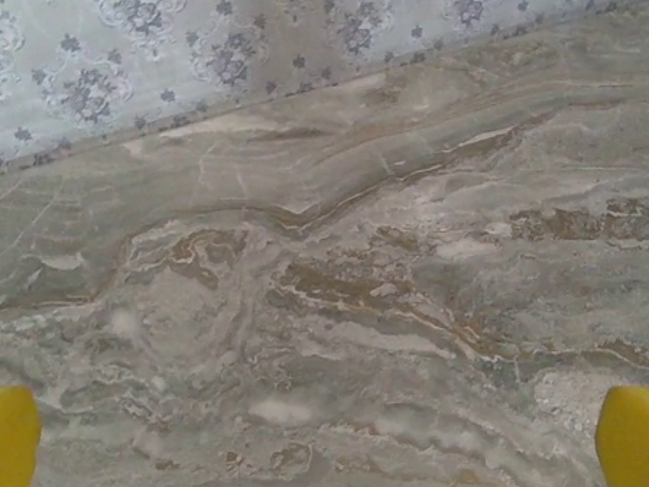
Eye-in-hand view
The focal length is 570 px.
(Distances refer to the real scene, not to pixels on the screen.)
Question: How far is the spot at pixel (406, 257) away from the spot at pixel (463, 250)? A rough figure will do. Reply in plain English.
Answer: Roughly 4 cm.

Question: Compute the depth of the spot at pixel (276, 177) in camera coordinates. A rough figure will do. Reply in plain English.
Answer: About 42 cm from the camera.

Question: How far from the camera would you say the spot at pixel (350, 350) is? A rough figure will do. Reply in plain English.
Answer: Maybe 33 cm.

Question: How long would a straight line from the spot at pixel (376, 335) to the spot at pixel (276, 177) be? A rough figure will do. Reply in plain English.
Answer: Looks like 15 cm.

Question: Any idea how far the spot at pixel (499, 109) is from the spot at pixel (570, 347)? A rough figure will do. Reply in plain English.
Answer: Somewhere around 22 cm.

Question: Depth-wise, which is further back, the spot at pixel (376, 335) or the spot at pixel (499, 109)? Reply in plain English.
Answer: The spot at pixel (499, 109) is further away.

